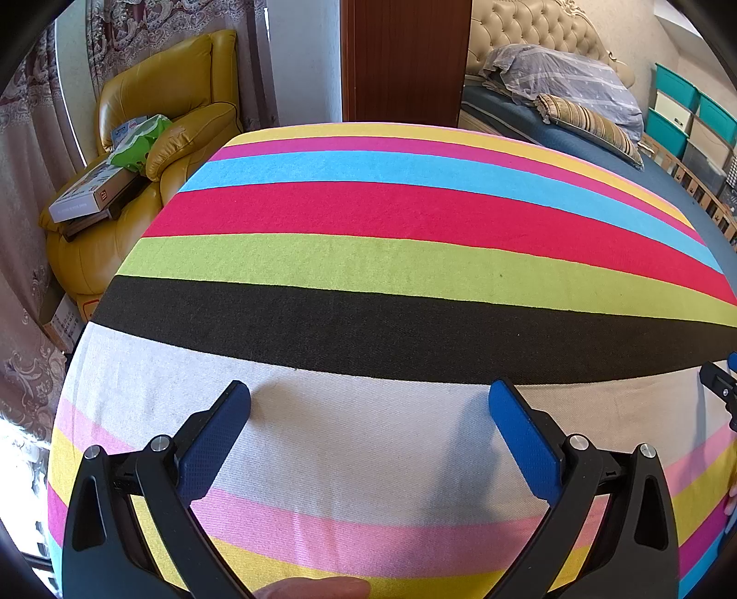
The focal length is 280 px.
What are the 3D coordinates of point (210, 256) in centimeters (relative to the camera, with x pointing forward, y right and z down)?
(16.1, -10.3, -3.0)

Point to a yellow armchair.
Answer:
[170,92]

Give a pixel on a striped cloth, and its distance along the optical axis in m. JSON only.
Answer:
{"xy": [391, 211], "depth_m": 0.182}

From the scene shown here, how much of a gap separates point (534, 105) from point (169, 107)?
1711 mm

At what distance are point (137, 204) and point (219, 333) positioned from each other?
2.819ft

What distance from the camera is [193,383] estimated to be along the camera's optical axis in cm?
11.1

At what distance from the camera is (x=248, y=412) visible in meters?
0.104

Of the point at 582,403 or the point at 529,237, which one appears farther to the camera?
the point at 529,237

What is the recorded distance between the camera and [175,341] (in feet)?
0.408

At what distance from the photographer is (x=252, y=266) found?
0.506 feet

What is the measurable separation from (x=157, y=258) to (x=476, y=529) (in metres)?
0.245

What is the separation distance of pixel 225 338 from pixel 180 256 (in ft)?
0.283

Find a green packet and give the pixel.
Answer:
[138, 147]

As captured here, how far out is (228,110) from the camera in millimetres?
825

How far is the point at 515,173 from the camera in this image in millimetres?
229

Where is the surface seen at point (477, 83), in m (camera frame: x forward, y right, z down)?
(1.251, 0.648, -1.334)

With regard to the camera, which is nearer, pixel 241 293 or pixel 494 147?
pixel 241 293

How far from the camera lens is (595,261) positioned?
159 mm

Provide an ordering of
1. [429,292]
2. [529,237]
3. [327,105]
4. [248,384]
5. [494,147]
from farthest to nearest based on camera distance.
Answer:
[327,105] > [494,147] > [529,237] > [429,292] > [248,384]

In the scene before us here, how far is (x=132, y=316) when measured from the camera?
0.134 meters

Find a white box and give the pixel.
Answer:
[84,195]
